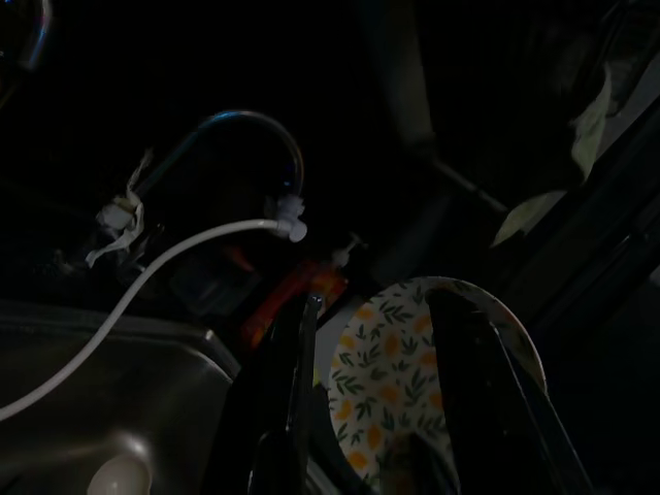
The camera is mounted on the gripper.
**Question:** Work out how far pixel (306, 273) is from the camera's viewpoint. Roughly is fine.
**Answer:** about 0.69 m

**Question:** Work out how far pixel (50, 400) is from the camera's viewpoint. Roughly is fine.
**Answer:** about 0.47 m

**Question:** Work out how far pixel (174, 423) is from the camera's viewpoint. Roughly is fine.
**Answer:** about 0.61 m

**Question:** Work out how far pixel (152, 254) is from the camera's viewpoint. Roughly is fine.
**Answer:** about 0.57 m

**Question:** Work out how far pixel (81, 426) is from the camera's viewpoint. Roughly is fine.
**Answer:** about 0.53 m

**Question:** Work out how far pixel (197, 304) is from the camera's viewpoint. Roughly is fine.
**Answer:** about 0.64 m

